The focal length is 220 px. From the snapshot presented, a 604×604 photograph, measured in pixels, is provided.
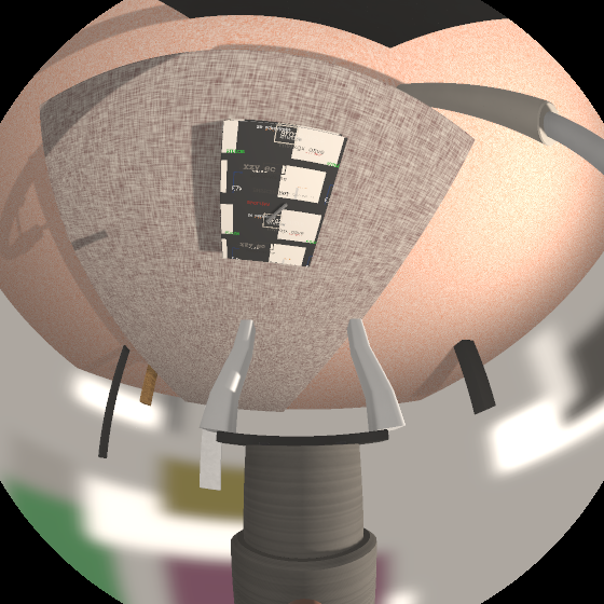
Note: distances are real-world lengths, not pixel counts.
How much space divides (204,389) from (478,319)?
2553 millimetres

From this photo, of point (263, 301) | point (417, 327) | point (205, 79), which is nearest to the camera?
point (205, 79)

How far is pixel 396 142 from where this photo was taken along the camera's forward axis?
0.22 meters

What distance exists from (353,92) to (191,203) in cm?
26.9

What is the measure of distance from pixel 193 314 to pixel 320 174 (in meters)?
0.43

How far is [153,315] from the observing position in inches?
19.20

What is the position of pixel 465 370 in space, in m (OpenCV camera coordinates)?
(1.936, 0.812, 1.994)

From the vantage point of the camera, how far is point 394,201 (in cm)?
28.7

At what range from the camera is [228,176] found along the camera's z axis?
0.22 m

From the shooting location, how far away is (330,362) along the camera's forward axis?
2290 mm

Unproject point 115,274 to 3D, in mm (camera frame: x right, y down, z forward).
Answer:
(-421, -62, 365)

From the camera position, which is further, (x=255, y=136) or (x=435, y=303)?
(x=435, y=303)

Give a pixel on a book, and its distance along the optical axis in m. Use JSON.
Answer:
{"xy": [272, 182], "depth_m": 0.236}

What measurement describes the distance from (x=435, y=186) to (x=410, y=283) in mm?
1208

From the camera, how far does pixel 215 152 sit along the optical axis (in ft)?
0.73

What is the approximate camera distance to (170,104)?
0.15 m

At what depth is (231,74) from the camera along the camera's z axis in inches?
5.61

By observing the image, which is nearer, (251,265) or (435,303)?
(251,265)
